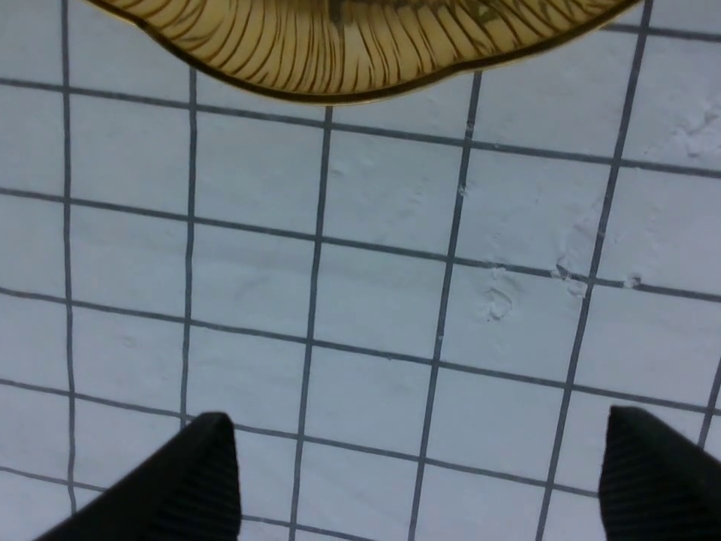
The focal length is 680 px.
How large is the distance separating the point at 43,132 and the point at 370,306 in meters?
0.13

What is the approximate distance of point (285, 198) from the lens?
24.2 cm

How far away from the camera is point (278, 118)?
0.23 m

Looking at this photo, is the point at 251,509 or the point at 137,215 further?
the point at 251,509

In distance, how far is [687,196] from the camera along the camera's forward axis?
216 mm

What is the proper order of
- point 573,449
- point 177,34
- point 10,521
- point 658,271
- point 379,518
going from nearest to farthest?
1. point 177,34
2. point 658,271
3. point 573,449
4. point 379,518
5. point 10,521

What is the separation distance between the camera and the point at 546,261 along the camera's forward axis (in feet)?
0.75

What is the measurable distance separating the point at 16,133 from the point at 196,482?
8.00 inches

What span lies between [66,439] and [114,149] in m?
0.12

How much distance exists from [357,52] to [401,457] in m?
0.15

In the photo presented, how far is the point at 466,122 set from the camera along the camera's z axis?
0.734 feet

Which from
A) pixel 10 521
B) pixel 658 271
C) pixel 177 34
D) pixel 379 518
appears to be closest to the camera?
pixel 177 34

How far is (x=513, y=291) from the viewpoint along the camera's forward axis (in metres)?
0.23

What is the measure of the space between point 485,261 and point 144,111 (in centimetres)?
13.0

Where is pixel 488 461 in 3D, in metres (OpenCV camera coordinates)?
(0.048, 0.071, 0.250)

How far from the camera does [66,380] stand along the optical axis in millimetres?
278

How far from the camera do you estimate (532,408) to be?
0.24 m

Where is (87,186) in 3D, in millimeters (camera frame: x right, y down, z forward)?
(-99, -30, 255)

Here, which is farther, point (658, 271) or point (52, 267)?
point (52, 267)

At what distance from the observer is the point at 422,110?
225mm

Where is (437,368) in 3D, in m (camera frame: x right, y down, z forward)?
(0.028, 0.036, 0.245)

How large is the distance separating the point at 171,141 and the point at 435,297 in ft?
0.35
